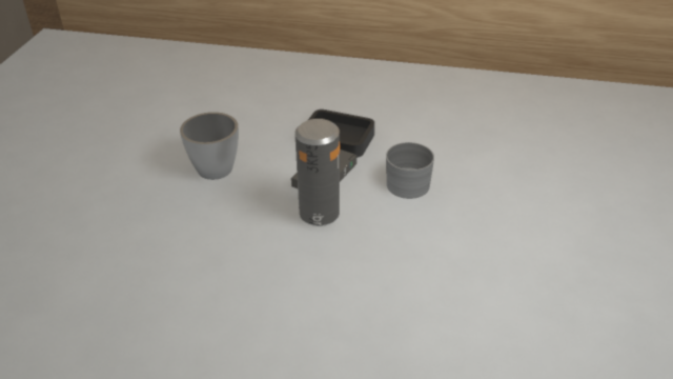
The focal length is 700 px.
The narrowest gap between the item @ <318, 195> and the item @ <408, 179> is 7.7cm.
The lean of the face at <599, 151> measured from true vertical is 90°.
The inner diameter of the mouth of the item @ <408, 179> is 6.1cm.
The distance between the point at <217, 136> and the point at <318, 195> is 21.7cm.
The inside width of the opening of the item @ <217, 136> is 7.1cm.
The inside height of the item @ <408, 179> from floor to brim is 4.1cm.
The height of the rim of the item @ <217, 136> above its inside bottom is 6.8cm.
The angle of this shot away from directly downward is 52°.
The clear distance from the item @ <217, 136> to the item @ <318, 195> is 11.5cm.
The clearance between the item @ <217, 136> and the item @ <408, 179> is 20.3cm.
